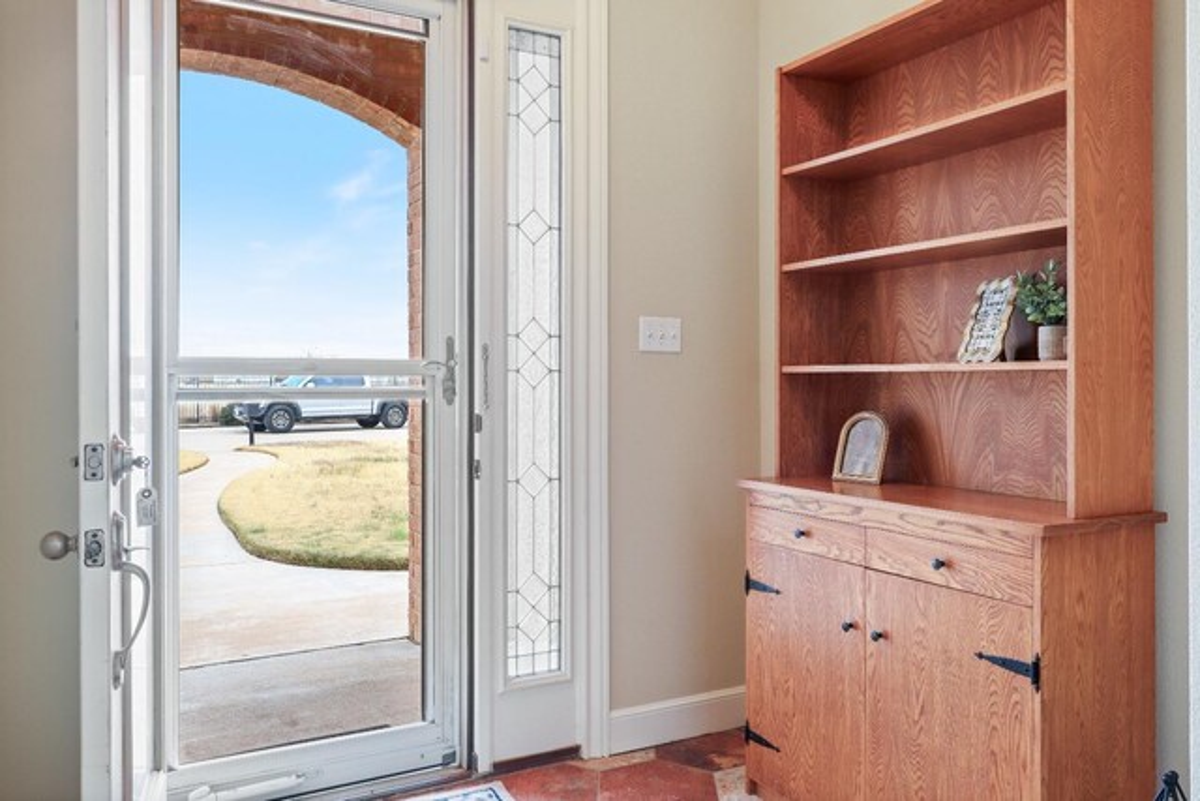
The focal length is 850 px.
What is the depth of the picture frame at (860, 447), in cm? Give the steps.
Endpoints: (868, 411), (855, 482)
Actual size: about 20.7 cm
Size in the image = sqrt((868 - 855)^2 + (482 - 411)^2) = 72 px
Depth = focal length * actual size / size in the image = 850 * 20.7 / 72 = 244.4 cm
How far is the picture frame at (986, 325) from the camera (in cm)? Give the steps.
Endpoints: (1003, 277), (977, 364)
Actual size: about 22.6 cm
Size in the image = sqrt((1003 - 977)^2 + (364 - 277)^2) = 91 px
Depth = focal length * actual size / size in the image = 850 * 22.6 / 91 = 211.1 cm
